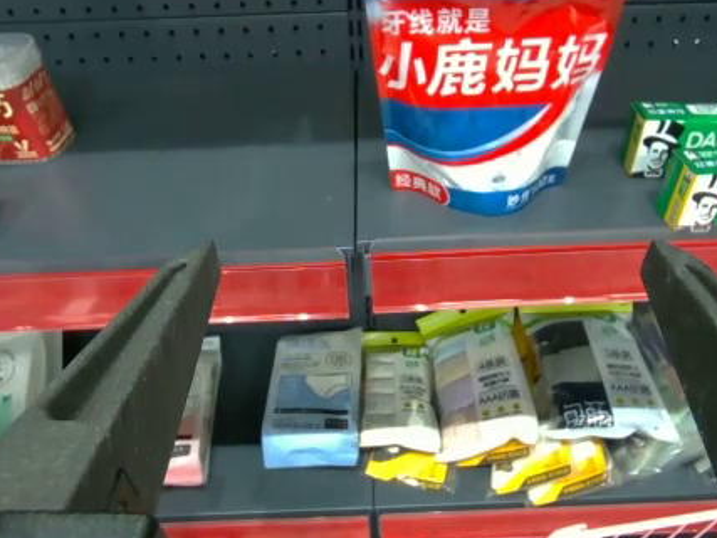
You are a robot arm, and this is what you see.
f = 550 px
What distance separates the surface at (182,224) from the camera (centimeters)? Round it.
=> About 39 centimeters
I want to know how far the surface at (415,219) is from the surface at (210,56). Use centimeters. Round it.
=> About 33 centimeters
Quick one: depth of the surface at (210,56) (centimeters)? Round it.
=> About 58 centimeters
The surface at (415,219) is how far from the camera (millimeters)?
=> About 377 millimeters
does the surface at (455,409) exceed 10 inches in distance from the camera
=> Yes
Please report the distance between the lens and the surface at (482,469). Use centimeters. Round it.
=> About 69 centimeters
